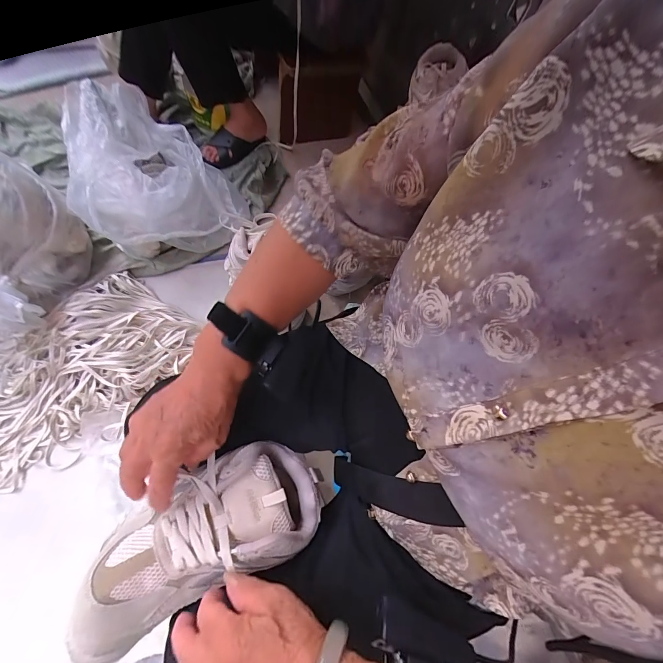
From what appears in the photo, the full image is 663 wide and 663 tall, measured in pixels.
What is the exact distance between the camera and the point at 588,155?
0.503 feet

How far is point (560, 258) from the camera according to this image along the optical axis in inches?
6.22

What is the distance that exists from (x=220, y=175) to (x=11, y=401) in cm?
76.3

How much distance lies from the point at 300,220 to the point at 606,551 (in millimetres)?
268

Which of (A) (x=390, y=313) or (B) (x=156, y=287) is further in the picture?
(B) (x=156, y=287)

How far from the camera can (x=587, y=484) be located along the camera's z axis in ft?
0.479

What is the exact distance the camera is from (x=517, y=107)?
6.39 inches

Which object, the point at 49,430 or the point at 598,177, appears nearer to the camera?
the point at 598,177

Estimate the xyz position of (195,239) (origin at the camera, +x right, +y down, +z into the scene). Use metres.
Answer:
(-0.361, -0.245, 0.869)

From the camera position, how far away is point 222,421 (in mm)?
282

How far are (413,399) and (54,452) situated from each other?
822 mm

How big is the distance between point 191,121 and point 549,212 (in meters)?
1.300

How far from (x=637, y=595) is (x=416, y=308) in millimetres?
172

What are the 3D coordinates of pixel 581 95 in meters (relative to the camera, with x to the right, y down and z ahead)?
(0.116, -0.110, 0.152)

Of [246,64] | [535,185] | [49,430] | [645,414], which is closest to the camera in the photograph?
[645,414]

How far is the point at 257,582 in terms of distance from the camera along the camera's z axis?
26.0cm

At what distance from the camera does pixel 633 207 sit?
0.453 feet

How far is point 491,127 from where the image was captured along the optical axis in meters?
0.173

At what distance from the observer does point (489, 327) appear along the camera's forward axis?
18.9 cm

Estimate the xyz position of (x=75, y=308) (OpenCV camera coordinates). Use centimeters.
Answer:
(-59.1, -5.3, 75.4)

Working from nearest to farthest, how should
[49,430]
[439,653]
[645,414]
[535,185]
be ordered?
1. [645,414]
2. [535,185]
3. [439,653]
4. [49,430]

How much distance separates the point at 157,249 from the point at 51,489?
1.926 ft

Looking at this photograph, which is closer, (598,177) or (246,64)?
(598,177)
